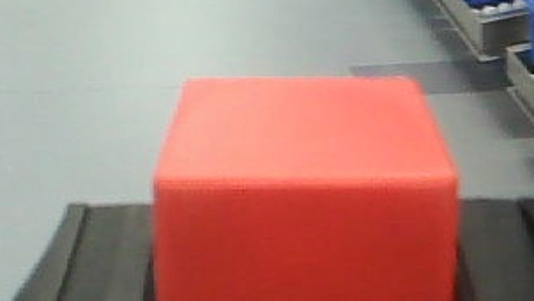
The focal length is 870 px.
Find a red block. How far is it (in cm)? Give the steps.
Location: (308, 211)
Opposite edges: (156, 256), (455, 256)
Size in pixels = 455 - 156 = 299 px
True size ≈ 3.3 cm
Depth = focal length · true size / size in pixels = 870 · 3.3 / 299 = 9.6 cm
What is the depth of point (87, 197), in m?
1.598
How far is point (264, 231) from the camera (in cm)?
9.4
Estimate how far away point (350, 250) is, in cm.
9.6
